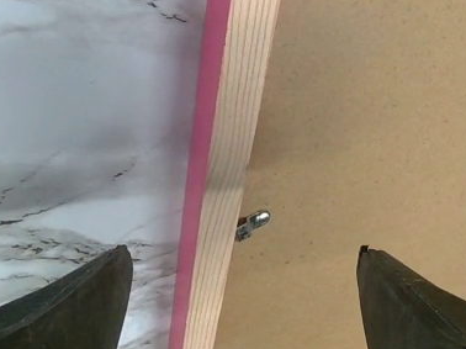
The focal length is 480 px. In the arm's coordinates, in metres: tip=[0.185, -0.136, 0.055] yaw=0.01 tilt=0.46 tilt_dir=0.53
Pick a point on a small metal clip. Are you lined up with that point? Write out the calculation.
Small metal clip: pixel (253, 222)
Going straight down, the gripper lands at: (215, 204)
Gap right in the picture ≈ 0.019 m
Gap up in the picture ≈ -0.023 m
Picture right, in the arm's axes = (cos(yaw), sin(yaw)) = (cos(0.01), sin(0.01)) = (1.000, 0.010)
Picture up, in the arm's axes = (-sin(yaw), cos(yaw)) = (-0.010, 1.000)
Move = gap right × picture right + gap up × picture up = 0.019 × (1.000, 0.010) + (-0.023) × (-0.010, 1.000) = (0.019, -0.023) m
New position = tip + move = (0.185, -0.136) + (0.019, -0.023) = (0.204, -0.159) m
Distance to move = √(0.019² + (-0.023)²) = 0.030 m
Lined up (within 0.02 m)? 0.030 ≥ 0.02, so no
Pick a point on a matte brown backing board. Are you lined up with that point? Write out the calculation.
Matte brown backing board: pixel (460, 111)
Going straight down, the gripper lands at: (215, 204)
Gap right in the picture ≈ 0.116 m
Gap up in the picture ≈ 0.009 m
Picture right, in the arm's axes = (cos(yaw), sin(yaw)) = (cos(0.01), sin(0.01)) = (1.000, 0.010)
Picture up, in the arm's axes = (-sin(yaw), cos(yaw)) = (-0.010, 1.000)
Move = gap right × picture right + gap up × picture up = 0.116 × (1.000, 0.010) + 0.009 × (-0.010, 1.000) = (0.116, 0.010) m
New position = tip + move = (0.185, -0.136) + (0.116, 0.010) = (0.301, -0.126) m
Distance to move = √(0.116² + 0.010²) = 0.116 m
Lined up (within 0.02 m)? 0.116 ≥ 0.02, so no
